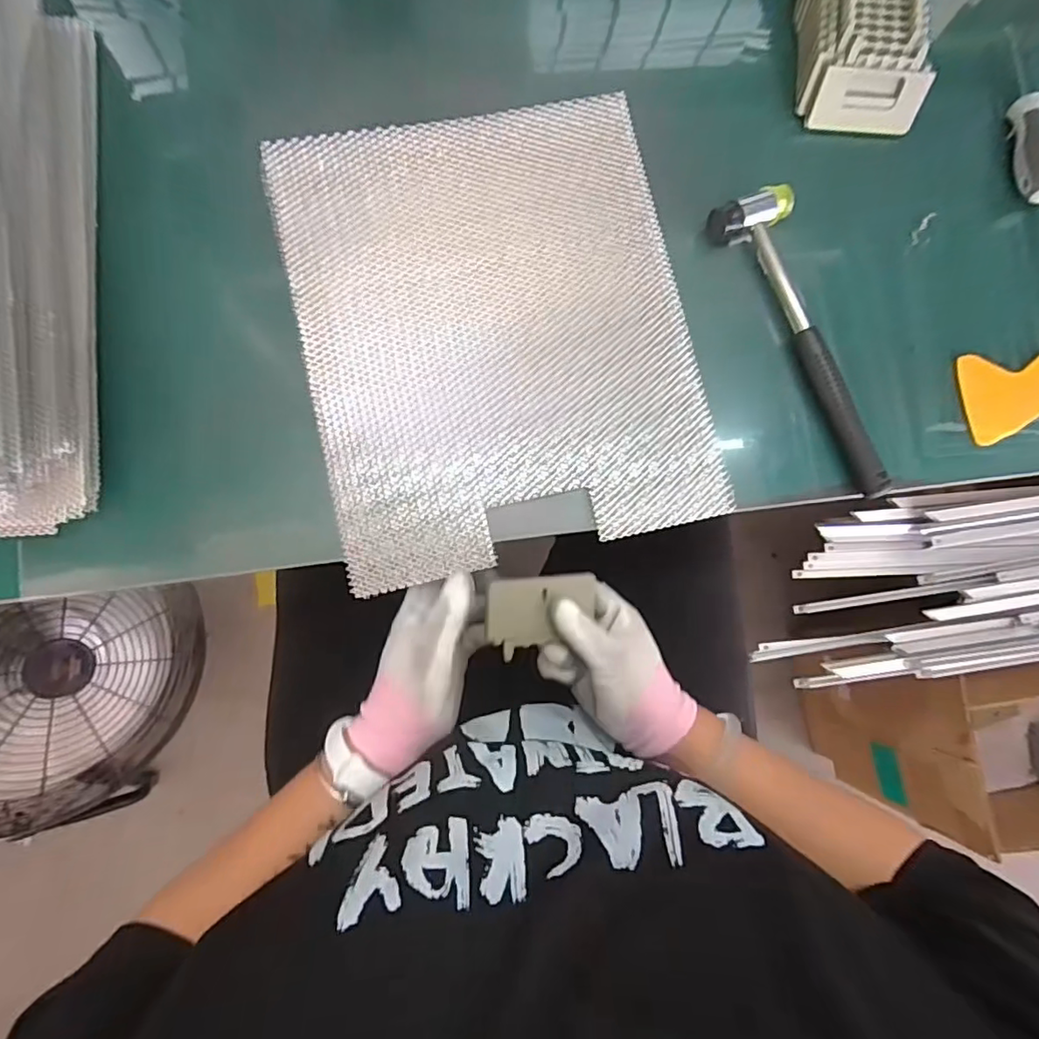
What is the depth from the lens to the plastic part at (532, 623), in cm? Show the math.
Edges: (484, 616), (595, 615)
Physical size across the line of sight: about 8.1 cm
Apparent size = sqrt((595 - 484)^2 + (616 - 615)^2) = 111 px
Focal length: about 570 px
Depth = focal length * physical size / apparent size = 570 * 8.1 / 111 = 41.6 cm
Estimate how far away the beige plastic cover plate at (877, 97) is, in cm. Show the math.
Edges: (804, 127), (935, 73)
Physical size across the line of sight: about 11.0 cm
Apparent size = sqrt((935 - 804)^2 + (127 - 73)^2) = 142 px
Depth = focal length * physical size / apparent size = 570 * 11.0 / 142 = 44.2 cm
